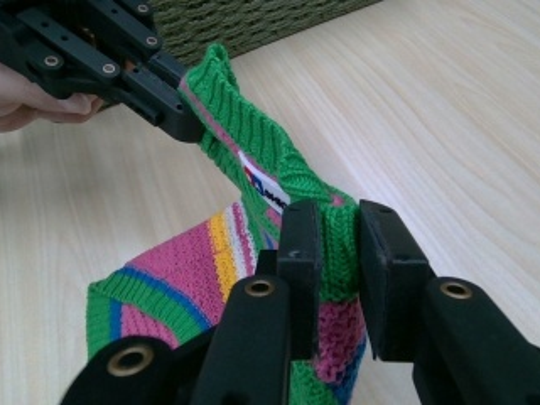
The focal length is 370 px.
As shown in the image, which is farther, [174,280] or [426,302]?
[174,280]

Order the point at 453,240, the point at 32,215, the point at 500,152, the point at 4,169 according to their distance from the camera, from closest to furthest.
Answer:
the point at 453,240, the point at 500,152, the point at 32,215, the point at 4,169

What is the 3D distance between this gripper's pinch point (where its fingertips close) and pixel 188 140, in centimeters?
11.1

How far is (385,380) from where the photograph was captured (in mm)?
206

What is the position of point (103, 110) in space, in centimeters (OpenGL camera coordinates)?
(-16.0, 8.9, -36.7)

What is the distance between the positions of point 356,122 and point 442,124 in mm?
70

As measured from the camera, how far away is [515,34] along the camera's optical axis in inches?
12.96

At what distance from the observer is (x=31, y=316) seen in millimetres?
268

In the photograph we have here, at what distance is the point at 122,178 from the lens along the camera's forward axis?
319 millimetres

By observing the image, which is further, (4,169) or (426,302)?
(4,169)

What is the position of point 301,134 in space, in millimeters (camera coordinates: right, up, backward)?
(27, 58, -310)

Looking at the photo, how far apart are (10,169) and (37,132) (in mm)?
44

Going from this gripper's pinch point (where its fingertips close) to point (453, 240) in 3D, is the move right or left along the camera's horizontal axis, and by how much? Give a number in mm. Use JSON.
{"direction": "right", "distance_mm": 107}

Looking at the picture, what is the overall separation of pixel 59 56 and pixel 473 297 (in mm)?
196

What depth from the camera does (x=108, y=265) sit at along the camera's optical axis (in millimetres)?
278

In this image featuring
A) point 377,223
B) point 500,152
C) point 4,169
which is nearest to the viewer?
point 377,223

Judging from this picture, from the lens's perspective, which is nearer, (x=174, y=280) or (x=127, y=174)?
(x=174, y=280)

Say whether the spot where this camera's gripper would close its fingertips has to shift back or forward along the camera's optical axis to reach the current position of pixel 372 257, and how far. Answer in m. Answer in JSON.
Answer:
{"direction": "back", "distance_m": 0.030}

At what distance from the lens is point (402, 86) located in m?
0.319

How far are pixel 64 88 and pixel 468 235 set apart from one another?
25.3 cm

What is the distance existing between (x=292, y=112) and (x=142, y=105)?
0.543ft

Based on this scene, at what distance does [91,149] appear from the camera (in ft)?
1.124

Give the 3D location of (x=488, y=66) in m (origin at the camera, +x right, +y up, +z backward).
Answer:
(0.198, 0.123, -0.315)

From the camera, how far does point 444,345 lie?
0.184 ft

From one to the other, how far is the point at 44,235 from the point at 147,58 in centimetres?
18.0

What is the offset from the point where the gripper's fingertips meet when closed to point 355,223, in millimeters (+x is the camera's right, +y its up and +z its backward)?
(6, 0, 8)

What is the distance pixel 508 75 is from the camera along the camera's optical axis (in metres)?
0.306
